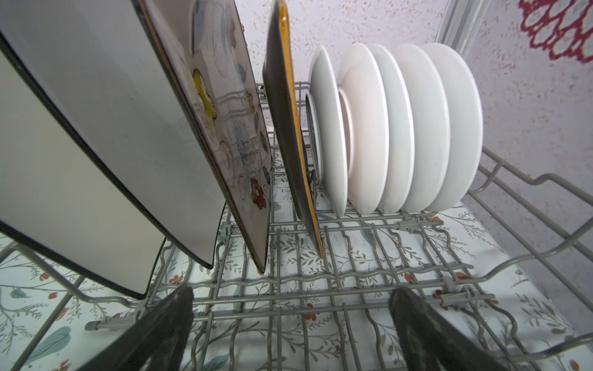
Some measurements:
> Quick one: how much further out is point [423, 263] than point [136, 275]? A rough figure will do.
3 centimetres.
> Quick one: how much further out is point [328, 36] than point [397, 72]? A rough figure will do.
22 centimetres.
> Given point [486, 45] and point [378, 360], return the one farther from the camera.
Point [486, 45].
> Looking at this photo, what's the depth of point [144, 188]? A rough figure will do.
16 centimetres.
